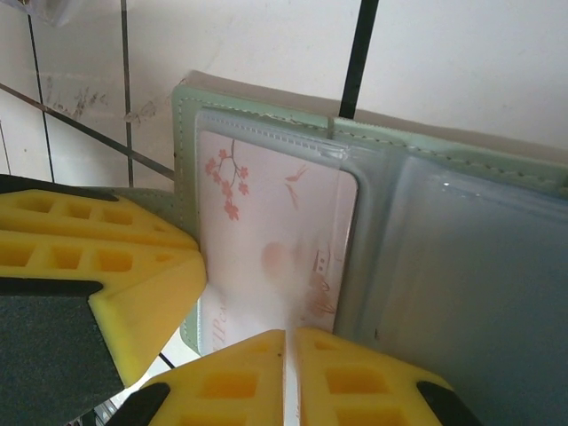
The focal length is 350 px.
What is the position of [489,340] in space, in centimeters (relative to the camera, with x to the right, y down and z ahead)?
(3.9, 2.3, 6.6)

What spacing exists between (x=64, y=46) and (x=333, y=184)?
0.532 ft

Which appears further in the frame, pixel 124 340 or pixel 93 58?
pixel 93 58

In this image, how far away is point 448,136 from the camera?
6.7 cm

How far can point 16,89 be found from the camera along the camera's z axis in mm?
225

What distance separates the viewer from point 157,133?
131 mm

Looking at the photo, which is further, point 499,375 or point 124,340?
point 124,340

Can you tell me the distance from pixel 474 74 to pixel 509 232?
0.093 feet

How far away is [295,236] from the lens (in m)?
0.089

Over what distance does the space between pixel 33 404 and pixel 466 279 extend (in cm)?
10.8

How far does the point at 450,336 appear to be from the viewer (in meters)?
0.071

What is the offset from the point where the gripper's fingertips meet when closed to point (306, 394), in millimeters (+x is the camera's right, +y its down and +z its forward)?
(2, -4, -33)

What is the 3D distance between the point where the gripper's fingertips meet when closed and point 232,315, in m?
0.029

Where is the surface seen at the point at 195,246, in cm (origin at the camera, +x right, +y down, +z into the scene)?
(-3.0, 1.0, 12.0)

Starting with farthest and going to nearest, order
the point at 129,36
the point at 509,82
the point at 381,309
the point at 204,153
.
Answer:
the point at 129,36 → the point at 204,153 → the point at 381,309 → the point at 509,82

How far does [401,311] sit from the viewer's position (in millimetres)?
77

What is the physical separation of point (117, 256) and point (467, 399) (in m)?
0.094

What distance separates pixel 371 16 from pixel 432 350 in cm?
7.1

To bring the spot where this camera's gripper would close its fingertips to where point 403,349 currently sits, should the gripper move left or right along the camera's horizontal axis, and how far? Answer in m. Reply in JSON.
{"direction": "right", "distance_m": 0.025}

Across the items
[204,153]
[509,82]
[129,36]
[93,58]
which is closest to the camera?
[509,82]

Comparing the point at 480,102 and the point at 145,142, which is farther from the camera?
the point at 145,142

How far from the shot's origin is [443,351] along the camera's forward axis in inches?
2.86

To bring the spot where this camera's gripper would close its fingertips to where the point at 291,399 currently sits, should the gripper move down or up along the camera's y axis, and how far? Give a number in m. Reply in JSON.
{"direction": "down", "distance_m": 0.021}

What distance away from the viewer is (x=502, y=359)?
6.5 centimetres

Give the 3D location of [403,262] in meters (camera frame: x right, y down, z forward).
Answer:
(0.025, 0.010, 0.073)

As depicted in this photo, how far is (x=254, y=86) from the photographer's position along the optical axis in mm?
95
